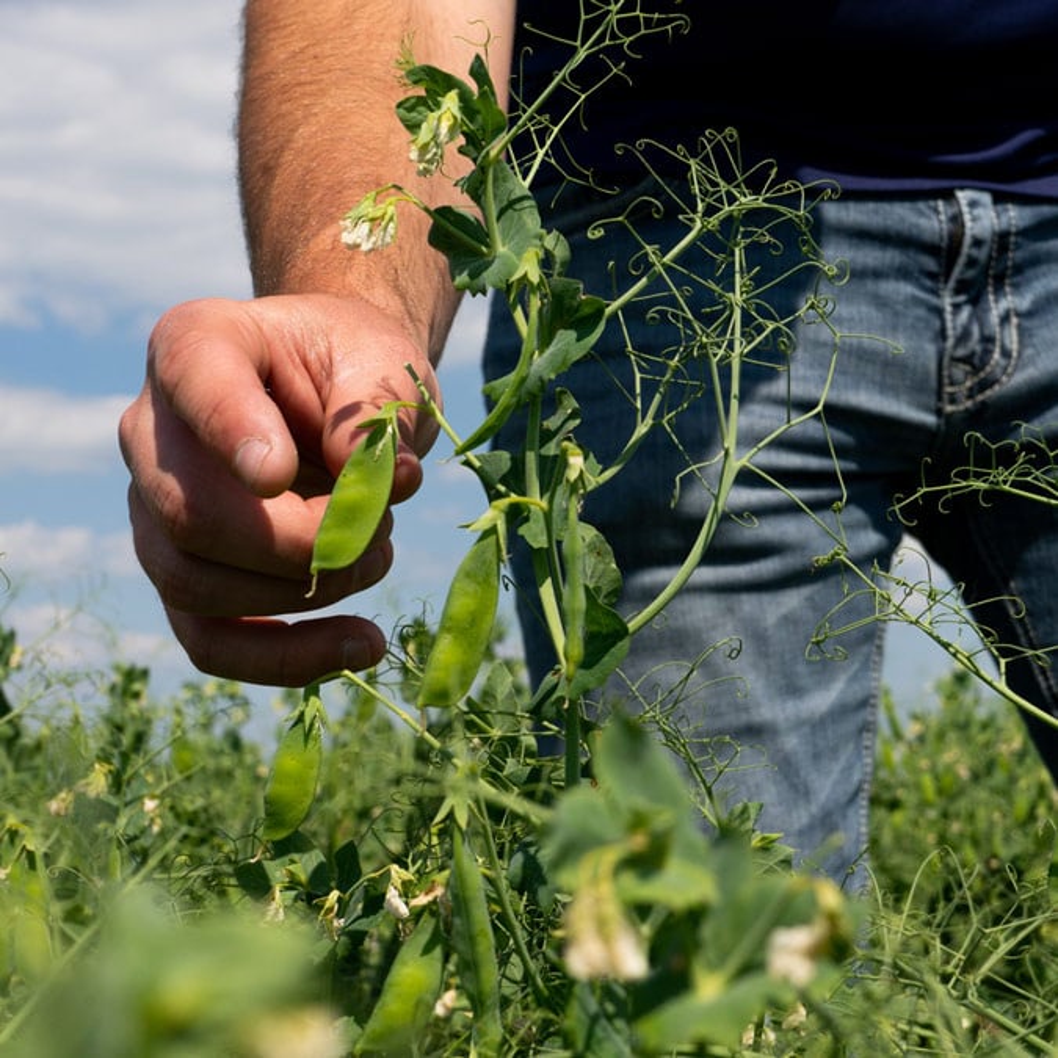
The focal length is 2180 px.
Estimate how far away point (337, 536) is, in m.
0.677
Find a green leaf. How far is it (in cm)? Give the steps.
Pixel: (474, 237)
Edges: (460, 289), (514, 174)
Span in the image = √((514 − 460)² + (289 − 174)²) = 127 px
Actual span ≈ 3.8 cm
Distance from the camera = focal length × actual span ÷ span in the image = 2180 × 3.8 ÷ 127 = 65.2 cm
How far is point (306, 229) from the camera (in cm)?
97.1
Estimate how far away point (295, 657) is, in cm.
84.0
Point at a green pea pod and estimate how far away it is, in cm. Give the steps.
Pixel: (464, 624)
Edges: (438, 704), (494, 525)
Span in the image = √((494 − 438)² + (704 − 525)²) = 188 px
Actual span ≈ 5.2 cm
Distance from the camera = focal length × actual span ÷ span in the image = 2180 × 5.2 ÷ 188 = 60.3 cm
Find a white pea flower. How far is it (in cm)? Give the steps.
Pixel: (602, 939)
Edges: (579, 892), (623, 980)
Span in the image = √((623 − 579)² + (980 − 892)²) = 98 px
Actual span ≈ 2.0 cm
Distance from the camera = focal length × actual span ÷ span in the image = 2180 × 2.0 ÷ 98 = 44.5 cm
